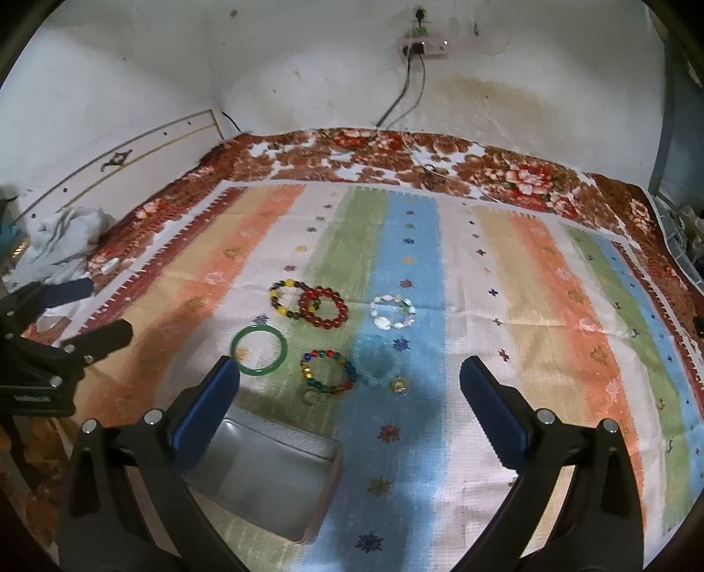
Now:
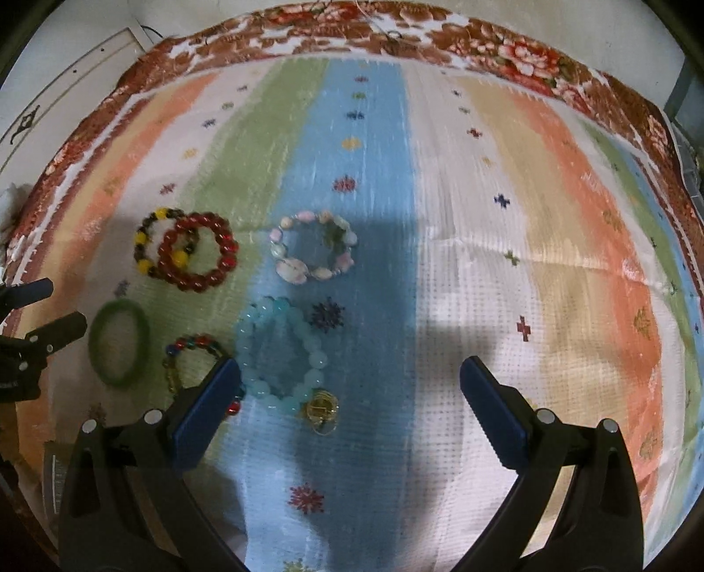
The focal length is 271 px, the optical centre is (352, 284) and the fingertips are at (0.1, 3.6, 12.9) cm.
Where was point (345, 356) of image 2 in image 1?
[411, 362]
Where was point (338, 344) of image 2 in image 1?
[407, 357]
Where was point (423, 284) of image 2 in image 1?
[448, 333]
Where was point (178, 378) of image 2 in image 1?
[310, 371]
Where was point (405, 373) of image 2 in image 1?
[441, 372]
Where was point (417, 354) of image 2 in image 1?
[446, 364]
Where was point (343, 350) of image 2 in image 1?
[410, 360]
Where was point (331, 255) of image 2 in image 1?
[402, 317]
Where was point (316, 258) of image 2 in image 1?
[394, 318]
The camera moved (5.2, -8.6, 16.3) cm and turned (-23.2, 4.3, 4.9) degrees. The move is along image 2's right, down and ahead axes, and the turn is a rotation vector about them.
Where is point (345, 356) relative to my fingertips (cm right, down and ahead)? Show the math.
In image 1: (411, 362)
Lens distortion: small
Corrected for the turn = (411, 362) rotated by (23.2, -4.3, -4.9) degrees = (390, 246)
Shift in y = 246 - 356 = -110 px
Pixels from centre = 246 - 284 = -38 px
Depth = (focal length × move down - pixels from centre × move ahead) / shift = (271 × (-8.6) - (-38) × 16.3) / (-110) = (-2330.6 - (-619.4)) / (-110) = -1711.2 / (-110) = 15.6 cm
Right of the camera = (x - centre x) × depth / focal length = (345 - 352) × 15.6 / 271 = -0.4 cm
Down from the camera = (y - centre y) × depth / focal length = (356 - 284) × 15.6 / 271 = 4.1 cm
From the fingertips = (right, down, depth) - fingertips = (-0.4, 4.1, 15.6) - (0.1, 3.6, 12.9) = (-0.5, 0.5, 2.7) cm
Between the fingers? no
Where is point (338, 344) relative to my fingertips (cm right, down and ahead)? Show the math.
In image 1: (407, 357)
Lens distortion: small
Corrected for the turn = (407, 357) rotated by (23.2, -4.3, -4.9) degrees = (386, 241)
Shift in y = 241 - 344 = -103 px
Pixels from centre = 241 - 284 = -43 px
Depth = (focal length × move down - pixels from centre × move ahead) / shift = (271 × (-8.6) - (-43) × 16.3) / (-103) = (-2330.6 - (-700.9)) / (-103) = -1629.7 / (-103) = 15.8 cm
Right of the camera = (x - centre x) × depth / focal length = (338 - 352) × 15.8 / 271 = -0.8 cm
Down from the camera = (y - centre y) × depth / focal length = (344 - 284) × 15.8 / 271 = 3.5 cm
From the fingertips = (right, down, depth) - fingertips = (-0.8, 3.5, 15.8) - (0.1, 3.6, 12.9) = (-0.9, -0.1, 2.9) cm
Between the fingers? no
